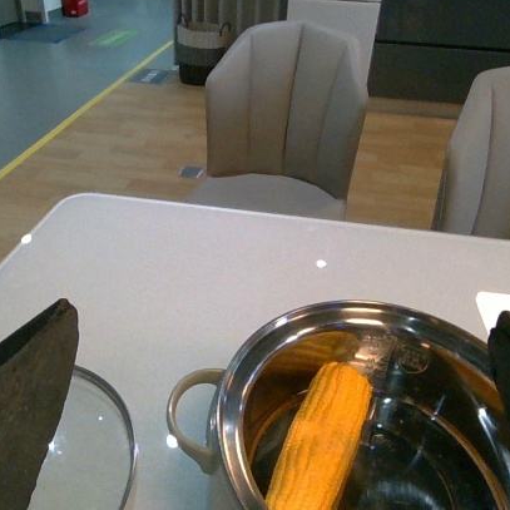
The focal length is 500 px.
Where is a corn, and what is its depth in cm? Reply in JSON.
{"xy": [322, 435], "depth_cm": 36.7}
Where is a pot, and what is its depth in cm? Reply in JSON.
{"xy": [387, 335], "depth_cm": 41.6}
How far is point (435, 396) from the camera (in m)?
0.407
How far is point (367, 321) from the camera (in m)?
0.417
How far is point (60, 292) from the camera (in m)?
0.651
